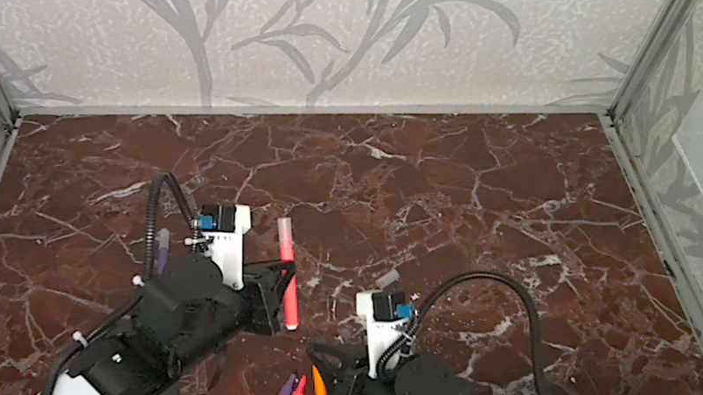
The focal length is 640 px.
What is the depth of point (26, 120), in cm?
123.8
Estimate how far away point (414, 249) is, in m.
1.045
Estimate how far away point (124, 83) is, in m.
1.226
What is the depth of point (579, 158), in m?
1.174
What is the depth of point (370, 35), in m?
1.157
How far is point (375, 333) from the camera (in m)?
0.707
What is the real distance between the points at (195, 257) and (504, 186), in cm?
70.5
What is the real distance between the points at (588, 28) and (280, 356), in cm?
79.1
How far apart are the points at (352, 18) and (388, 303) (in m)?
0.599
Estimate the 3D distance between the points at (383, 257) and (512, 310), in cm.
21.0
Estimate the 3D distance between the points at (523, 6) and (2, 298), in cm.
98.2
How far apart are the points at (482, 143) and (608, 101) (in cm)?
29.7
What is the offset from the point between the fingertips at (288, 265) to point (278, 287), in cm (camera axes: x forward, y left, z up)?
-2.8, 1.2, -2.1
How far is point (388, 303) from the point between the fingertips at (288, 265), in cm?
13.8
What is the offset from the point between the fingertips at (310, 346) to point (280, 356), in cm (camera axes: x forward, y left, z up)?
14.5, 3.8, -5.6
